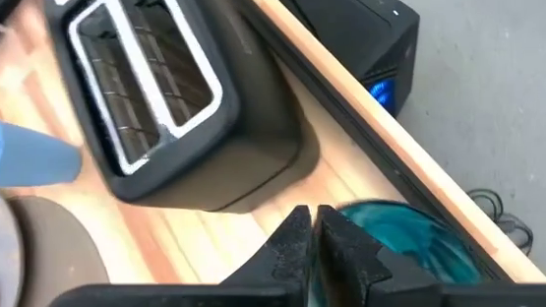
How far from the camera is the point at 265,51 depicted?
33.3cm

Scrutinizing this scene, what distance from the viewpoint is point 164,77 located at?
0.230m

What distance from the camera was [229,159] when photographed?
21.2cm

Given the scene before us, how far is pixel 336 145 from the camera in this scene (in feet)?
1.062

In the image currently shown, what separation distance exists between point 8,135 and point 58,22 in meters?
0.181

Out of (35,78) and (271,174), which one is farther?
(35,78)

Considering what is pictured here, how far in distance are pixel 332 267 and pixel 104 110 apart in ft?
0.702

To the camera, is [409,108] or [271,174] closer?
[271,174]

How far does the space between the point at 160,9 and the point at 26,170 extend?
10.71 inches

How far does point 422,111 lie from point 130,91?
1.000 metres

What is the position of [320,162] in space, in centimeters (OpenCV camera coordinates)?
(4.9, 1.0, 32.8)

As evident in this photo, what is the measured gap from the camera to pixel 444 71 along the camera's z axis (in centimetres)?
103.4

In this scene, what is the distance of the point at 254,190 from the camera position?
28.8 cm

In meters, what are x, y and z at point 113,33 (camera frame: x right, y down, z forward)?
(-0.127, -0.095, 0.259)

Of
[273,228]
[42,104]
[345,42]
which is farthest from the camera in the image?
[345,42]

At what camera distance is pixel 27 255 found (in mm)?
457

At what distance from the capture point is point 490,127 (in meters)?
0.954

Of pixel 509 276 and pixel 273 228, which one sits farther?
pixel 273 228

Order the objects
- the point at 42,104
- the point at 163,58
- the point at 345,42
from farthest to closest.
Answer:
1. the point at 345,42
2. the point at 42,104
3. the point at 163,58

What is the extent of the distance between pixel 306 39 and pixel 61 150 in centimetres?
34.1

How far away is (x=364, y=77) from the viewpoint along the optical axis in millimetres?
677

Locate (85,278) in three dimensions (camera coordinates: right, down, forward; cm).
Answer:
(-24.3, 16.3, 41.3)

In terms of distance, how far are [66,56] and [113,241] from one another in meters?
0.248
